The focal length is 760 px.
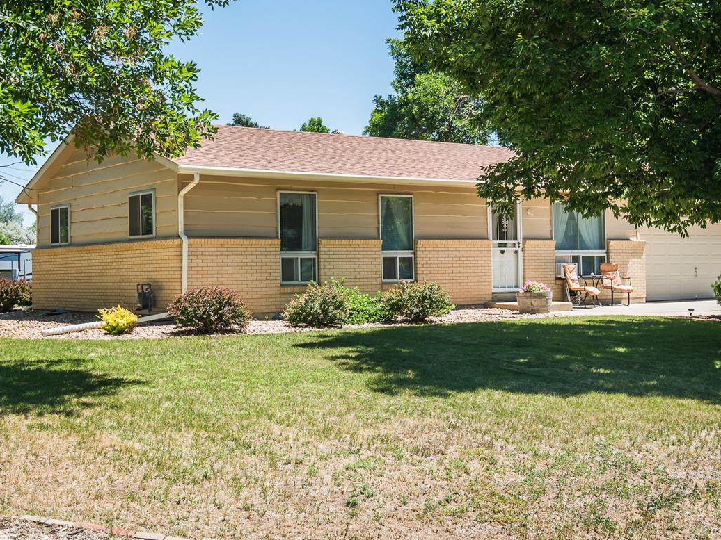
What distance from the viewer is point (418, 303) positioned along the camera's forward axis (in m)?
16.4

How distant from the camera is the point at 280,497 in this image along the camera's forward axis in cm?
505

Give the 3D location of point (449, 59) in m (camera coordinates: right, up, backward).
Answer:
(1.57, 3.73, -13.30)

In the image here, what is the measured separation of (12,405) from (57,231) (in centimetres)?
1529

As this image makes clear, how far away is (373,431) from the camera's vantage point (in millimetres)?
6878

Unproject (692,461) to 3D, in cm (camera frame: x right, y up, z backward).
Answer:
(260, -150, -592)

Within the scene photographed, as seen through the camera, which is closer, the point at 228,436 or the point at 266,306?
the point at 228,436

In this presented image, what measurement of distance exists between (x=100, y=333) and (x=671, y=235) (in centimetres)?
1681

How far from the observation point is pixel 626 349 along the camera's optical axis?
12.0 metres

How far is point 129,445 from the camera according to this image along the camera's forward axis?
250 inches

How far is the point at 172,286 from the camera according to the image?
16.6 m

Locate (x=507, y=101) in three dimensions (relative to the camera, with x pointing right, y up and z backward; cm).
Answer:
(246, 281, -1255)

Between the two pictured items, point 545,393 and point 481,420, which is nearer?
point 481,420

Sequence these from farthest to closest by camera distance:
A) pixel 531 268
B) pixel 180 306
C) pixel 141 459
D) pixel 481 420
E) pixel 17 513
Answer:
pixel 531 268 → pixel 180 306 → pixel 481 420 → pixel 141 459 → pixel 17 513

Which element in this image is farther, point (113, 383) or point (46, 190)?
point (46, 190)

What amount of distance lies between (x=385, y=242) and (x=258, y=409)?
11.5m

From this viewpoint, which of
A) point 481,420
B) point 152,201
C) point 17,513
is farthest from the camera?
point 152,201

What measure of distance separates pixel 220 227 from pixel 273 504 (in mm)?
12406

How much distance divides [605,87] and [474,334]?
5.14 m

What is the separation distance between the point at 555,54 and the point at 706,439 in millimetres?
6220

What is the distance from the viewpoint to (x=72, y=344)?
13630 millimetres

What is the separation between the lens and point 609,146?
11448 mm

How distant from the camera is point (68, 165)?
21.4m
